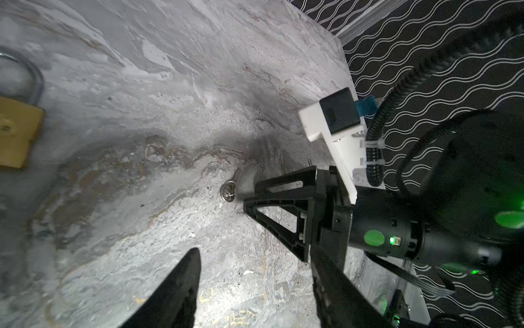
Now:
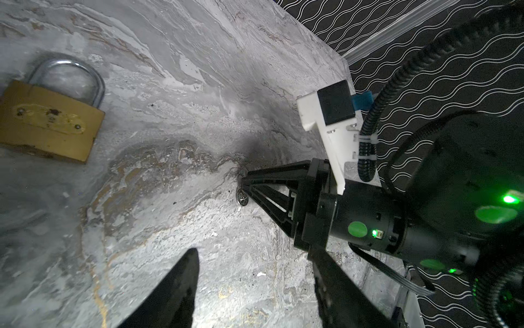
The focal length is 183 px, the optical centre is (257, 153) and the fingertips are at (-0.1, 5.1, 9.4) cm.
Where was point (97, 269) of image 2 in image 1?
[48, 287]
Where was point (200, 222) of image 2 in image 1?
[174, 224]
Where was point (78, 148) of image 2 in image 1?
[9, 153]
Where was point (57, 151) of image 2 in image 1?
out of view
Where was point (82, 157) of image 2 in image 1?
[17, 163]
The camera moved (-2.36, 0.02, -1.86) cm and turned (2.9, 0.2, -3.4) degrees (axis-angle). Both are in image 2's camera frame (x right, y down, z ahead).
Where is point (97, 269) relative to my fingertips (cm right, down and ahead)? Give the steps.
Same point in image 1: (48, 287)
Lens distortion: small
With the camera's turn undone = (48, 287) rotated by (-2.9, -0.2, 3.4) degrees = (30, 289)
Parallax in x = 30 − 97 = -67 px
Pixels from centre = 30 − 257 = -227 px
Depth = (focal length × move right − pixels from centre × move ahead) ÷ parallax = (183 × (-2.36) − (-227) × (-1.86)) ÷ (-67) = (-431.88 − 422.22) ÷ (-67) = -854.1 ÷ (-67) = 12.7 cm
Right of the camera ≈ -11.1 cm
Down from the camera ≈ 7.6 cm
From the fingertips = (right, down, depth) − fingertips = (-11.1, 7.6, 12.7) − (-0.1, 5.1, 9.4) = (-11.0, 2.5, 3.3) cm
If I closed now, would that point be between the fingertips? no
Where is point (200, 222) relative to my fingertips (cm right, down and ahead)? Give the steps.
Same point in image 1: (174, 224)
Lens distortion: small
With the camera's turn undone = (174, 224) rotated by (-2.9, -0.2, 3.4) degrees = (167, 230)
Parallax in x = 167 − 200 = -33 px
Pixels from centre = 167 − 257 = -90 px
Depth = (focal length × move right − pixels from centre × move ahead) ÷ parallax = (183 × (-2.36) − (-90) × (-1.86)) ÷ (-33) = (-431.88 − 167.4) ÷ (-33) = -599.28 ÷ (-33) = 18.2 cm
Right of the camera ≈ -5.7 cm
Down from the camera ≈ 6.4 cm
From the fingertips = (right, down, depth) − fingertips = (-5.7, 6.4, 18.2) − (-0.1, 5.1, 9.4) = (-5.6, 1.3, 8.8) cm
If I closed now, would that point be between the fingertips? no
